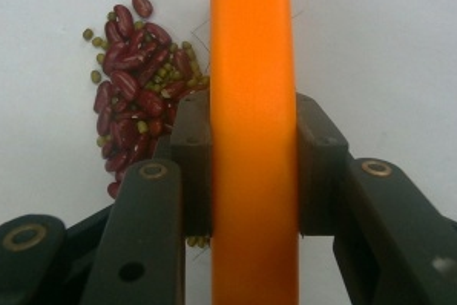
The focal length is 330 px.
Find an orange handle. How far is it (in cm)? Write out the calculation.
Position in the image: (253, 78)
Edge pixels: (212, 122), (295, 122)
Size in the image = 295 - 212 = 83 px
Physical size ≈ 2.0 cm
Depth = focal length × physical size / size in the image = 330 × 2.0 / 83 = 8.0 cm
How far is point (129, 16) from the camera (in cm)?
15.9
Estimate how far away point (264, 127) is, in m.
0.079
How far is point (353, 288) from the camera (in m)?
0.070
